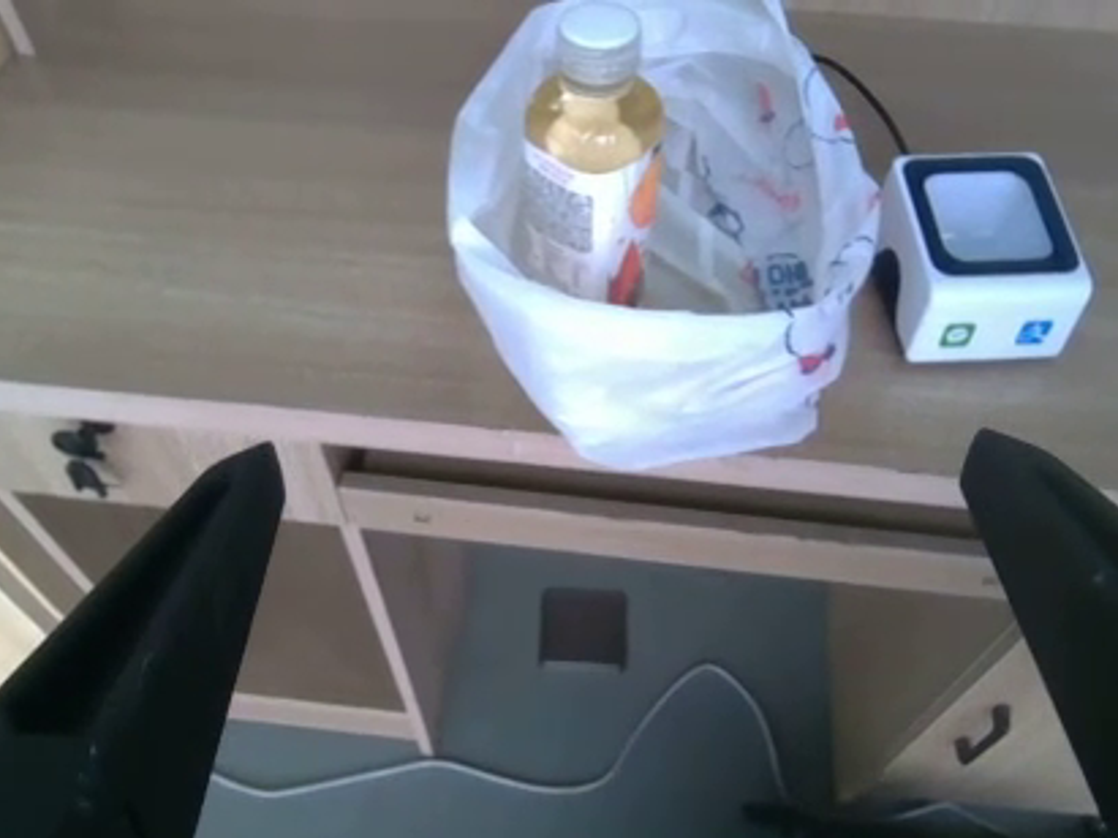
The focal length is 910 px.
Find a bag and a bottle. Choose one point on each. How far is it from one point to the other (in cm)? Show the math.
Bag: at (684, 379), depth ≈ 39.7 cm
Bottle: at (594, 118), depth ≈ 40.0 cm
Difference in the image plane ≈ 12.3 cm
Depth difference = 40.0 − 39.7 = 0.3 cm
Total distance = √(difference in the image plane² + depth difference²) = √(12.3² + 0.3²) = 12.3 cm
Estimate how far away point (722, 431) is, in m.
0.432
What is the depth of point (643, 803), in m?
1.023
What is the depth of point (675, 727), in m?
1.072
